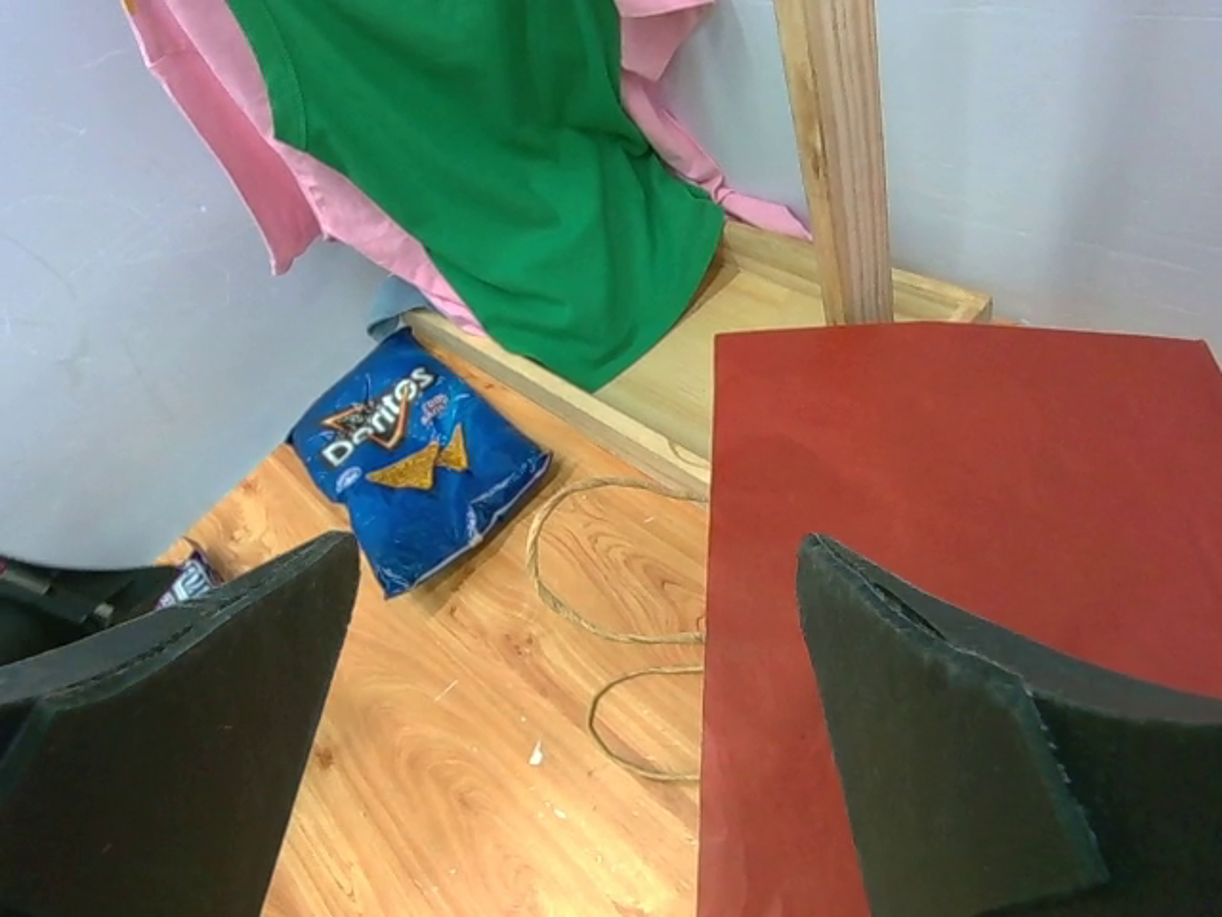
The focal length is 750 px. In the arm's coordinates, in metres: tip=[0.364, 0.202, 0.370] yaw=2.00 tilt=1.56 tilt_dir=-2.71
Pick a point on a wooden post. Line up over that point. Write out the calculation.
Wooden post: at (829, 39)
Spot straight below the gripper: (732, 791)
Gap right in the picture ~ 0.097 m
Gap up in the picture ~ 0.257 m
Picture right, in the arm's axes = (cos(yaw), sin(yaw)) = (cos(2.00), sin(2.00)) = (-0.416, 0.909)
Picture up, in the arm's axes = (-sin(yaw), cos(yaw)) = (-0.909, -0.416)
Move = gap right * picture right + gap up * picture up = 0.097 * (-0.416, 0.909) + 0.257 * (-0.909, -0.416) = (-0.274, -0.019) m
Goal = tip + move = (0.364, 0.202) + (-0.274, -0.019) = (0.090, 0.183) m
Length of the move = sqrt((-0.274)**2 + (-0.019)**2) = 0.275 m
Lined up already (within 0.02 m)? 0.275 >= 0.02, so no
